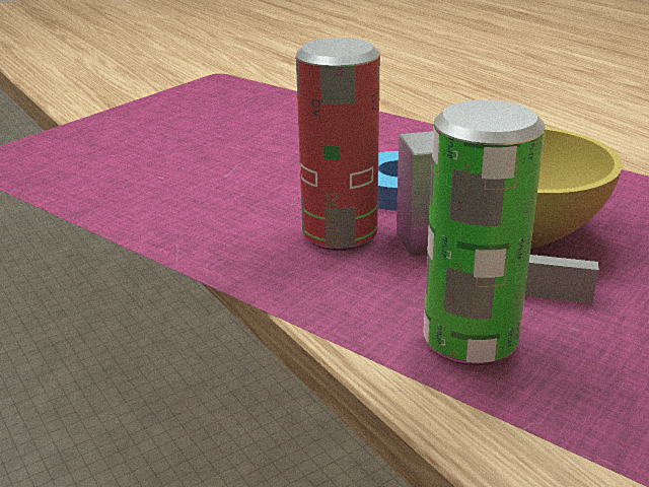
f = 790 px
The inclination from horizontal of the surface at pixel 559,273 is 90°.
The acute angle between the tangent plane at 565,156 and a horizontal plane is 71°.
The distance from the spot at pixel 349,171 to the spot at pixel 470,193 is 145 mm.
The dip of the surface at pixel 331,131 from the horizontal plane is 90°.
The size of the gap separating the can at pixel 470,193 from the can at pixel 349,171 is 94 mm.
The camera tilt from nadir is 61°.
